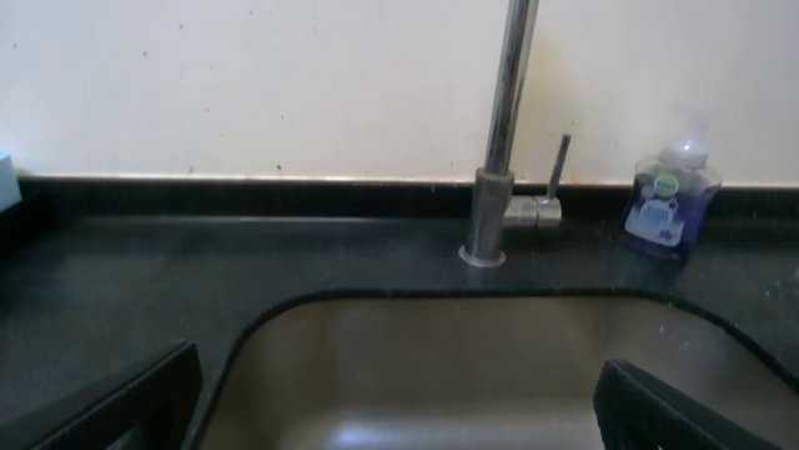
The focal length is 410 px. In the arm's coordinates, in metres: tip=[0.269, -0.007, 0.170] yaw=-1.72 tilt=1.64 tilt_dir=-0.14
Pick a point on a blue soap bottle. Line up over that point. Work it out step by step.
Blue soap bottle: at (672, 199)
Going straight down, the gripper lands: below the picture
Error right in the picture ≈ 0.226 m
Error up in the picture ≈ 0.277 m
Picture right, in the arm's axes = (cos(yaw), sin(yaw)) = (cos(-1.72), sin(-1.72)) = (-0.149, -0.989)
Picture up, in the arm's axes = (-sin(yaw), cos(yaw)) = (0.989, -0.149)
Move = error right * picture right + error up * picture up = 0.226 * (-0.149, -0.989) + 0.277 * (0.989, -0.149) = (0.240, -0.265) m
New position = tip + move = (0.269, -0.007) + (0.240, -0.265) = (0.509, -0.272) m
Length of the move = sqrt(0.240^2 + (-0.265)^2) = 0.358 m
Lined up before the move (within 0.02 m)? 0.358 >= 0.02, so no
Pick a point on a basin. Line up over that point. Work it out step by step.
Basin: at (501, 363)
Going straight down, the gripper lands: below the picture
Error right in the picture ≈ 0.062 m
Error up in the picture ≈ 0.141 m
Picture right, in the arm's axes = (cos(yaw), sin(yaw)) = (cos(-1.72), sin(-1.72)) = (-0.149, -0.989)
Picture up, in the arm's axes = (-sin(yaw), cos(yaw)) = (0.989, -0.149)
Move = error right * picture right + error up * picture up = 0.062 * (-0.149, -0.989) + 0.141 * (0.989, -0.149) = (0.130, -0.082) m
New position = tip + move = (0.269, -0.007) + (0.130, -0.082) = (0.399, -0.089) m
Length of the move = sqrt(0.130^2 + (-0.082)^2) = 0.154 m
Lined up before the move (within 0.02 m)? 0.154 >= 0.02, so no
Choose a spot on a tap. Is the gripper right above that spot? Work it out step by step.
Tap: at (507, 138)
Going straight down, the gripper lands: below the picture
Error right in the picture ≈ 0.071 m
Error up in the picture ≈ 0.269 m
Picture right, in the arm's axes = (cos(yaw), sin(yaw)) = (cos(-1.72), sin(-1.72)) = (-0.149, -0.989)
Picture up, in the arm's axes = (-sin(yaw), cos(yaw)) = (0.989, -0.149)
Move = error right * picture right + error up * picture up = 0.071 * (-0.149, -0.989) + 0.269 * (0.989, -0.149) = (0.255, -0.110) m
New position = tip + move = (0.269, -0.007) + (0.255, -0.110) = (0.524, -0.117) m
Length of the move = sqrt(0.255^2 + (-0.110)^2) = 0.278 m
Lined up (within 0.02 m)? 0.278 >= 0.02, so no
